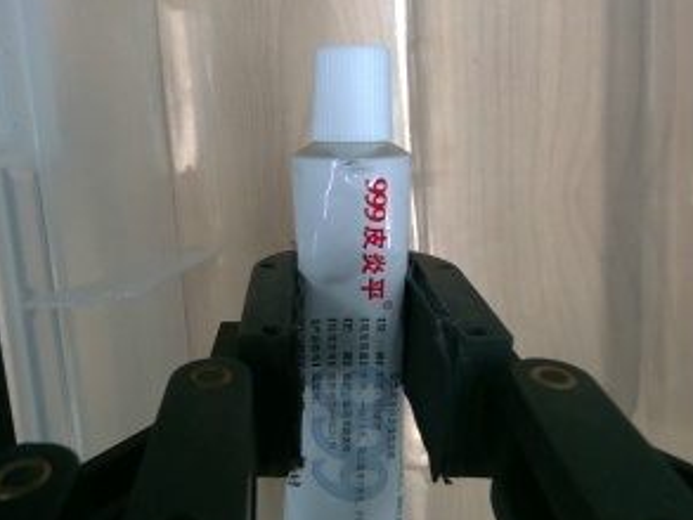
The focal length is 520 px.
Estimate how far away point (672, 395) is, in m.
0.200
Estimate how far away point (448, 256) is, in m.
0.194
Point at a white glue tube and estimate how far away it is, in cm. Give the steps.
Position in the image: (344, 507)
Edges: (306, 295), (403, 296)
Size in pixels = √((403 - 306)² + (296 - 295)²) = 97 px
Physical size ≈ 1.8 cm
Depth = focal length × physical size / size in pixels = 520 × 1.8 / 97 = 9.6 cm
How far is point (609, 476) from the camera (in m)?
0.053
